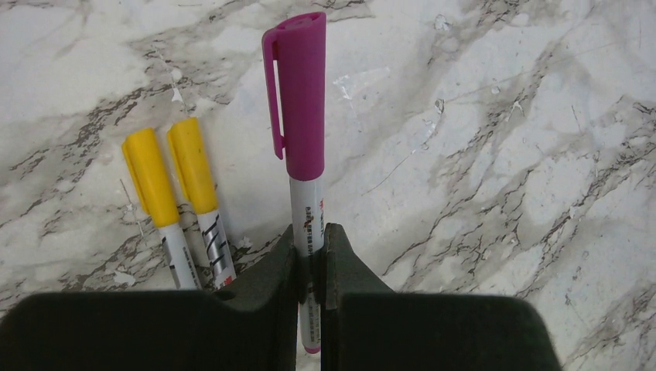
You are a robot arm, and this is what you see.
### What's the distance from my viewpoint to the spot at column 350, row 260 (metres)? Reply in plain English.
Maybe 0.10m.

### What's the distance to the spot at column 245, row 196 from the camera position (metres)? Reply in plain English.
Roughly 0.16m from the viewpoint.

### State how much farther from the camera the spot at column 257, row 147 is than the spot at column 286, row 270. In metres, please. Reply in plain English.
Approximately 0.07m.

### Quick one: the spot at column 575, row 49 or the spot at column 268, row 199, which is farther out from the camera? Reply in plain English.
The spot at column 575, row 49 is the farther one.

### At what distance from the camera does the spot at column 535, row 105 appear (metres)? Reply in plain English.
Around 0.21m.

### The spot at column 286, row 270 is how far from the spot at column 245, row 196 (metres)? Reply in plain English.
approx 0.08m

